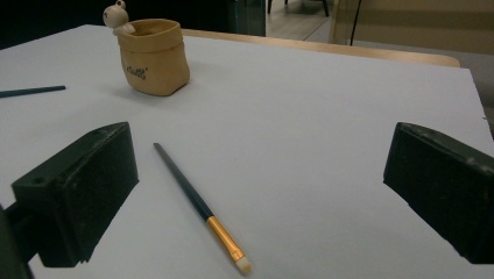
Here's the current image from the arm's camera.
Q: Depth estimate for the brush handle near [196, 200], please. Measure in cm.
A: 18.4 centimetres
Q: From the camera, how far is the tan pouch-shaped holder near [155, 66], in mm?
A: 296 millimetres
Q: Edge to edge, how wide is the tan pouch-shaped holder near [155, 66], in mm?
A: 80 millimetres
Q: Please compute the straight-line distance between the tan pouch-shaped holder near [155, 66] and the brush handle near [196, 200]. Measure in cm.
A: 18.5 centimetres
